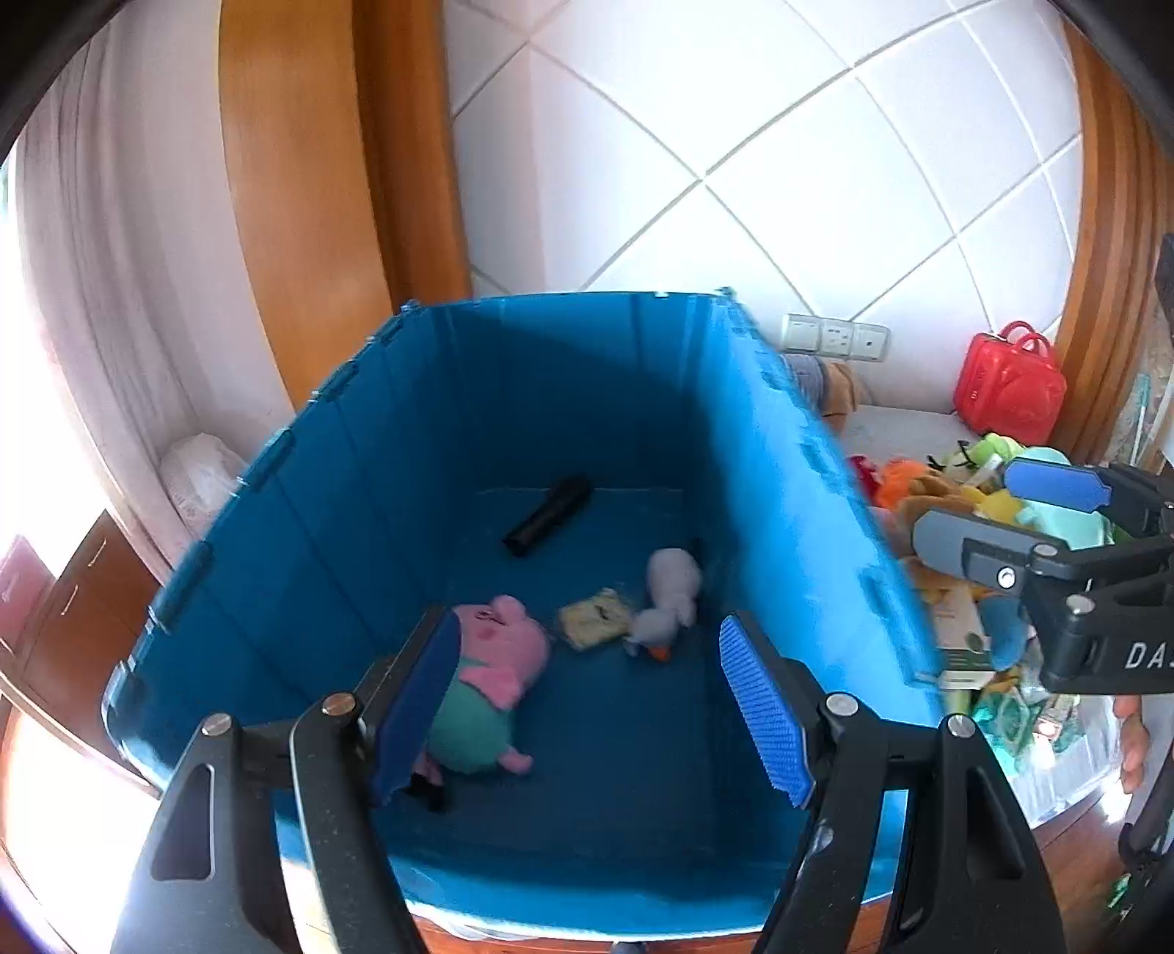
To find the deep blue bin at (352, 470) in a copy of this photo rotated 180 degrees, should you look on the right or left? right
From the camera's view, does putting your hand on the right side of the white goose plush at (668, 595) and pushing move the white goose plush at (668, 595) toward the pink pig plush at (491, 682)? yes
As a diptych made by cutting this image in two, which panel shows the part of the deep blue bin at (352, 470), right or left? left
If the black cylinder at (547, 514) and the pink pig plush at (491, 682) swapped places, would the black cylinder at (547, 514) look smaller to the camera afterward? no
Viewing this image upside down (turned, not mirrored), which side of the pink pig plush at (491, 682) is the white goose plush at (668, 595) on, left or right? left
